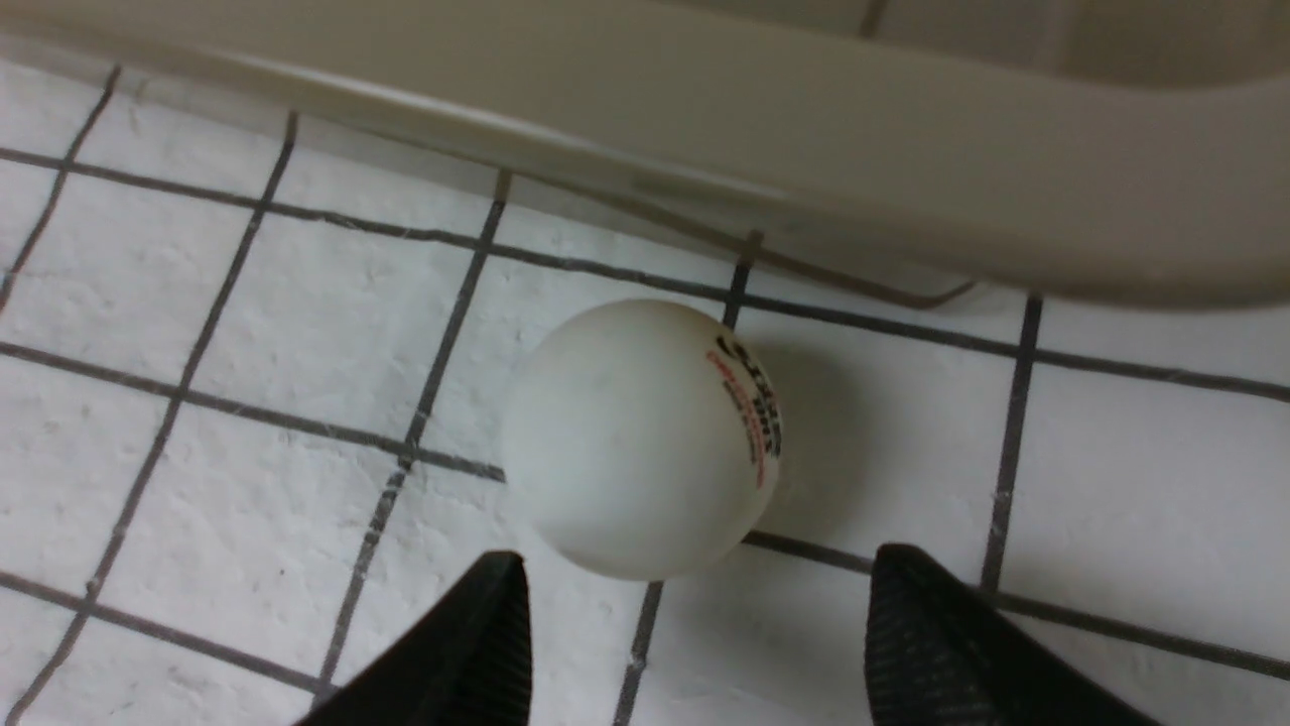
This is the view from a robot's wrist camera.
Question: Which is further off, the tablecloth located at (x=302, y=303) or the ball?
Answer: The tablecloth, by depth.

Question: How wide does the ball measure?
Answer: Maybe 0.037 m.

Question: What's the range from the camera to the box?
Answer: Somewhere near 0.062 m.

